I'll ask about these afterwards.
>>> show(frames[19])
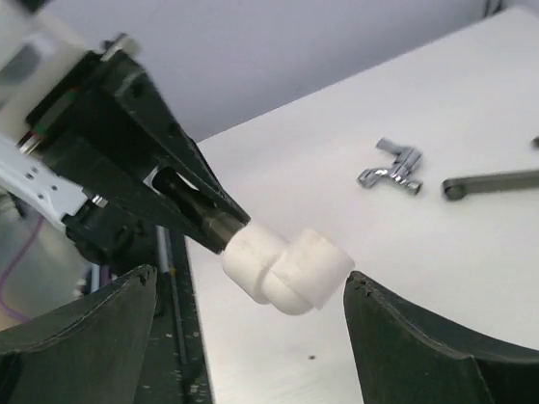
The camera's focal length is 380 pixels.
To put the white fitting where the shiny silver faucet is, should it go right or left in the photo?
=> right
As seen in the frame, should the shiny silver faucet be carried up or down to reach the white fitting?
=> down
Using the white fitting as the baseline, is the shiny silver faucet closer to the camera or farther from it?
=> farther
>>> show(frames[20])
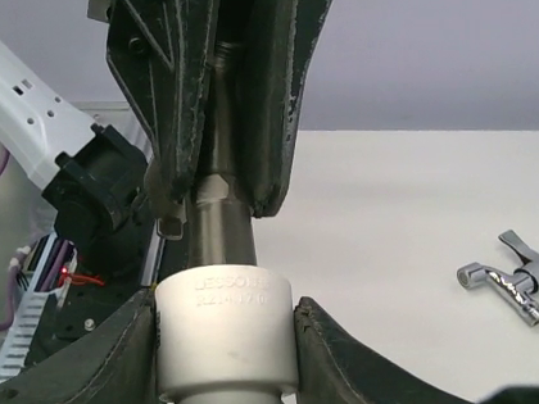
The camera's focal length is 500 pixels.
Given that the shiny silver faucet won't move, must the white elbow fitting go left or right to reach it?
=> right
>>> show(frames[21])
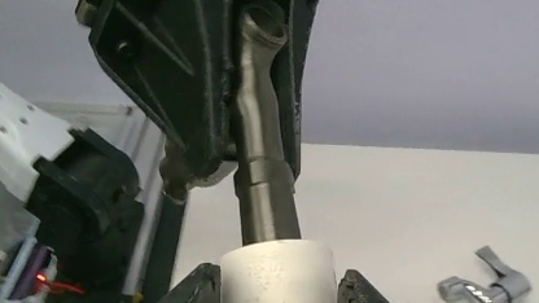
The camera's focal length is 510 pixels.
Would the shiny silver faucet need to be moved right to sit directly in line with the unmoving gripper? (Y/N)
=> N
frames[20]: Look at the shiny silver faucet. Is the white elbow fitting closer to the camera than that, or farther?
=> closer
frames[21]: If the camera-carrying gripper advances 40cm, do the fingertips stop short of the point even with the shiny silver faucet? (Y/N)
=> N
